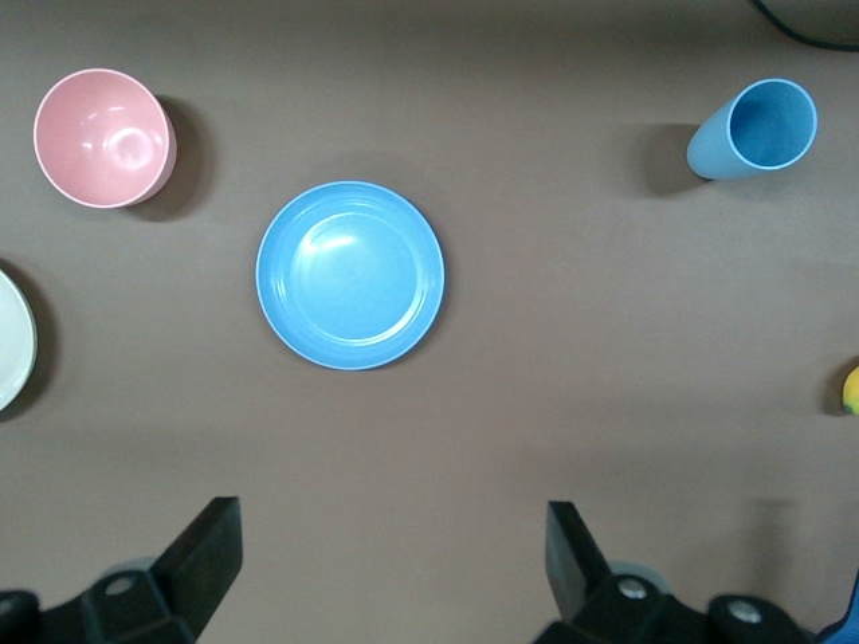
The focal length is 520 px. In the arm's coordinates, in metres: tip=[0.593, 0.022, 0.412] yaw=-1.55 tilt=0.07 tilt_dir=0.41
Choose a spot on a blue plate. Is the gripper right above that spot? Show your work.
Blue plate: pixel (350, 264)
Where the gripper would land: (430, 359)
Offset right in the image ≈ -0.085 m
Offset up in the image ≈ 0.104 m
Image right, in the arm's axes = (cos(yaw), sin(yaw)) = (cos(-1.55), sin(-1.55)) = (0.021, -1.000)
Image up, in the arm's axes = (-sin(yaw), cos(yaw)) = (1.000, 0.021)
Move = offset right × image right + offset up × image up = -0.085 × (0.021, -1.000) + 0.104 × (1.000, 0.021) = (0.102, 0.087) m
Target = tip + move = (0.593, 0.022) + (0.102, 0.087) = (0.695, 0.109) m
Distance to move = √(0.102² + 0.087²) = 0.134 m
Lined up (within 0.02 m)? 0.134 ≥ 0.02, so no
